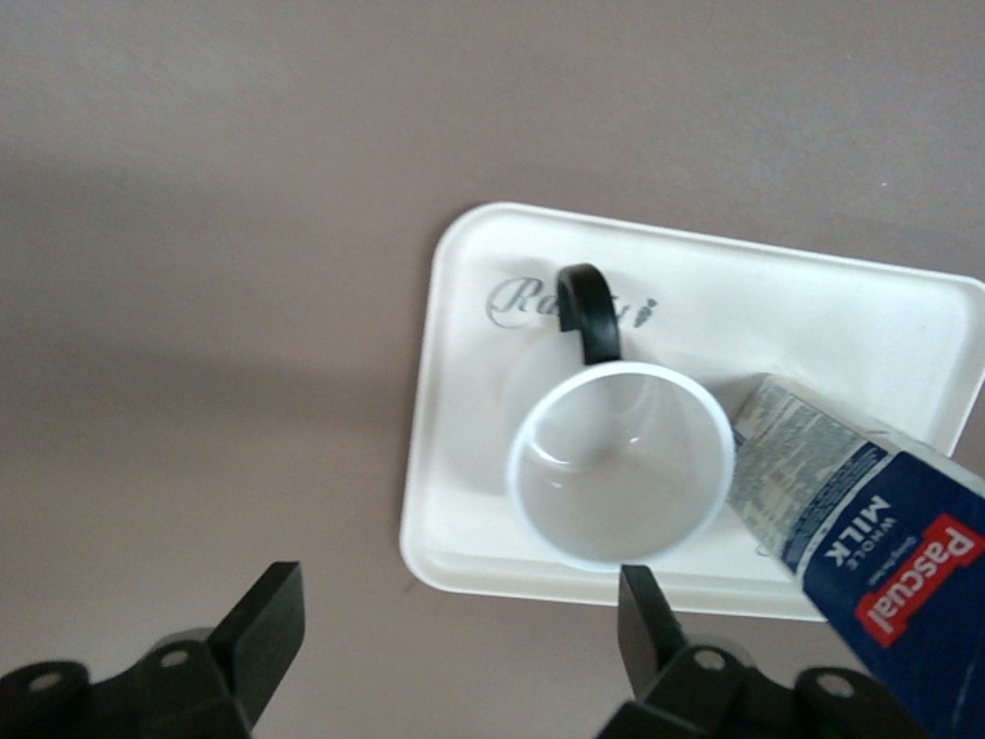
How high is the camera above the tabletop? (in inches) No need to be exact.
The camera is at 12 inches.
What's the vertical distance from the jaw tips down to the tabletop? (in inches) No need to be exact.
I'd estimate 6 inches.
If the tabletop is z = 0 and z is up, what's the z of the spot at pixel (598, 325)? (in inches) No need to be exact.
Its height is 3 inches.
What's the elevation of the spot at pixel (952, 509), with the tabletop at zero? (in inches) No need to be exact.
Its height is 5 inches.
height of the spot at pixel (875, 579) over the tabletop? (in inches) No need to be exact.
It's 5 inches up.
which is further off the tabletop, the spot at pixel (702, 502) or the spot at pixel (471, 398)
It's the spot at pixel (702, 502).
